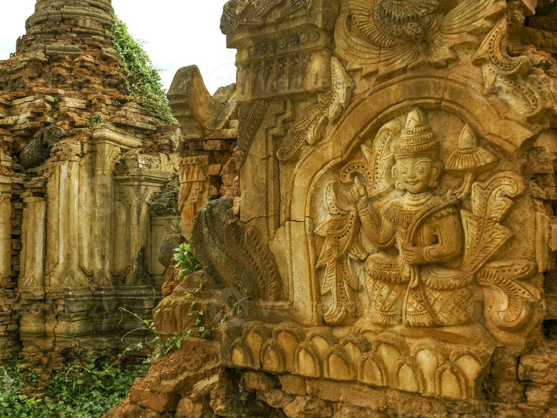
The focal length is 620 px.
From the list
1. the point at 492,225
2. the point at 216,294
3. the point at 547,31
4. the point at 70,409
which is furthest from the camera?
the point at 70,409

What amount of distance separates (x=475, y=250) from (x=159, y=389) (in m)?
2.73

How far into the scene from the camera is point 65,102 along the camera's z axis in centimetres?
1184

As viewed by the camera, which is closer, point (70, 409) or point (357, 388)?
point (357, 388)

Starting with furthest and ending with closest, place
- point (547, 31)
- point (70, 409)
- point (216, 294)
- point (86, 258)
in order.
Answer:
point (86, 258)
point (70, 409)
point (216, 294)
point (547, 31)

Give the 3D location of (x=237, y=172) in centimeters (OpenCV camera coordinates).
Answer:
(-37, -32, 550)

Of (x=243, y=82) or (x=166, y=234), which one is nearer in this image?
(x=243, y=82)

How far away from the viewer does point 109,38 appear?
526 inches

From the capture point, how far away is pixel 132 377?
10.0 meters

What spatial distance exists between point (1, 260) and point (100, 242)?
174 cm

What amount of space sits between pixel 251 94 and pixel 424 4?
4.46ft

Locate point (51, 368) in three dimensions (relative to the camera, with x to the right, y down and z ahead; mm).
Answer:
(-3854, 2702, 10415)

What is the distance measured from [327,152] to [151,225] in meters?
7.82

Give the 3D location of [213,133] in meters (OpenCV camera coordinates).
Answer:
(-0.64, -0.74, 6.08)

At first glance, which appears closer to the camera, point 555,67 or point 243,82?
point 555,67

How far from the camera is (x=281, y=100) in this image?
438cm

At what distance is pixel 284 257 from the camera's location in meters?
4.34

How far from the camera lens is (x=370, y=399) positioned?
12.8ft

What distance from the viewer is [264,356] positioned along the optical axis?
14.1 feet

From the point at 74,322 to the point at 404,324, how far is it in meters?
8.24

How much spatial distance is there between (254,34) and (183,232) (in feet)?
9.23

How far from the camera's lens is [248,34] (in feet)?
14.6

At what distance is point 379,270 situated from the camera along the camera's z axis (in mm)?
3893
